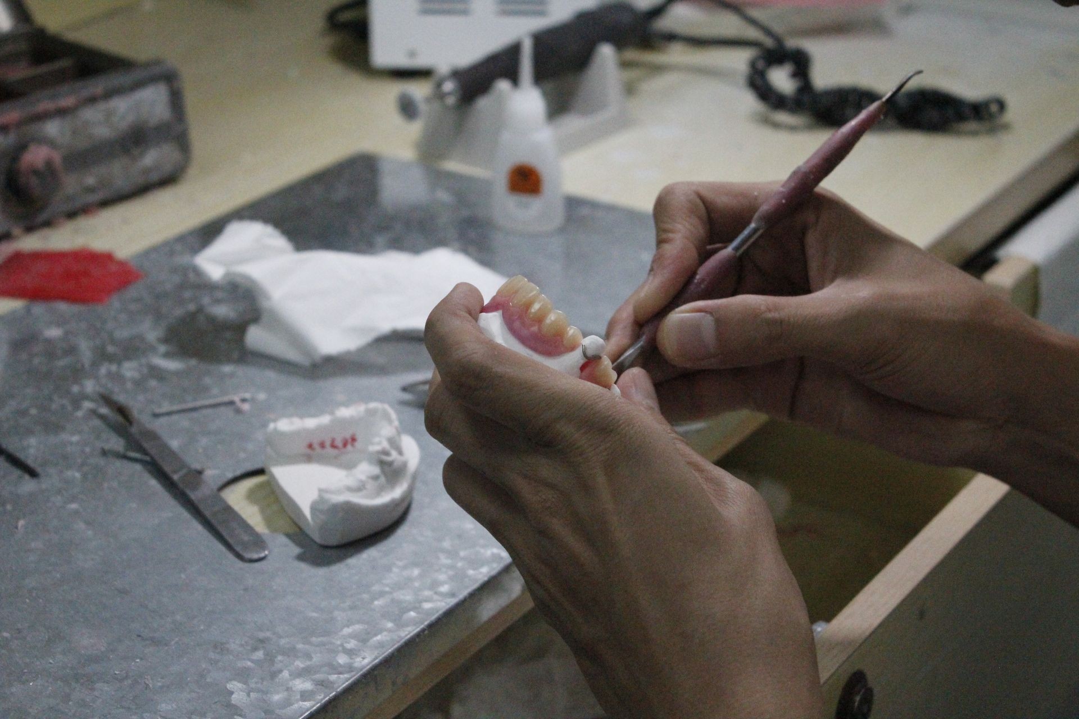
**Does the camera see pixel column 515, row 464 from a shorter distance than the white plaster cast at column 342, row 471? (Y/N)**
Y

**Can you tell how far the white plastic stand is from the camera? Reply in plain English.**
From where the picture was taken, the white plastic stand is about 112 centimeters away.

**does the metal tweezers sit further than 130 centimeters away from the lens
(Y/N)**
N

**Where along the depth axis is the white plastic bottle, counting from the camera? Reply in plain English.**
The white plastic bottle sits 97 centimeters from the camera.

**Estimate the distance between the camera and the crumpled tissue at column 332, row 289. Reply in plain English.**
The distance between the lens and the crumpled tissue at column 332, row 289 is 86 centimeters.

